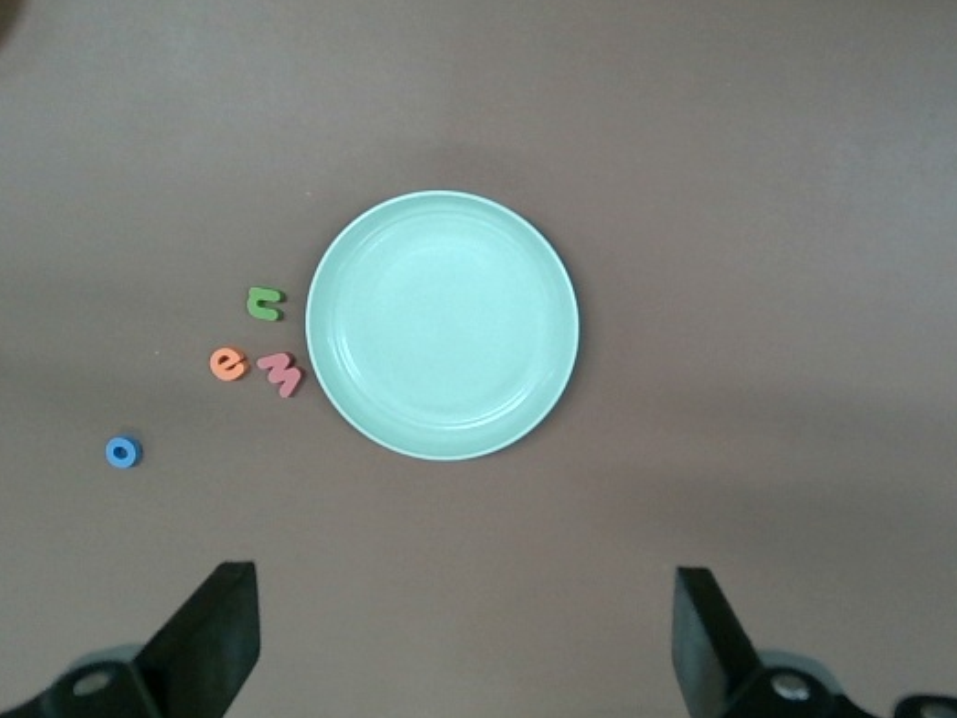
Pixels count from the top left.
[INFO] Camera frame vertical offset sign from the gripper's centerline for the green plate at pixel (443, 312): Up.
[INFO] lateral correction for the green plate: Left.
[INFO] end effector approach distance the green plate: 37.4 centimetres.
